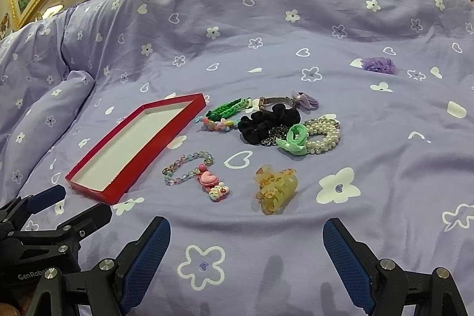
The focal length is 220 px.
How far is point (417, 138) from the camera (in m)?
0.22
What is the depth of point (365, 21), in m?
0.45
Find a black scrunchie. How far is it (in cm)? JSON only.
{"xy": [253, 129], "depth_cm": 30.6}
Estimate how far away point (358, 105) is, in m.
0.31
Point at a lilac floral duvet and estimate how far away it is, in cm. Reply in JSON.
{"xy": [424, 177], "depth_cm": 17.2}
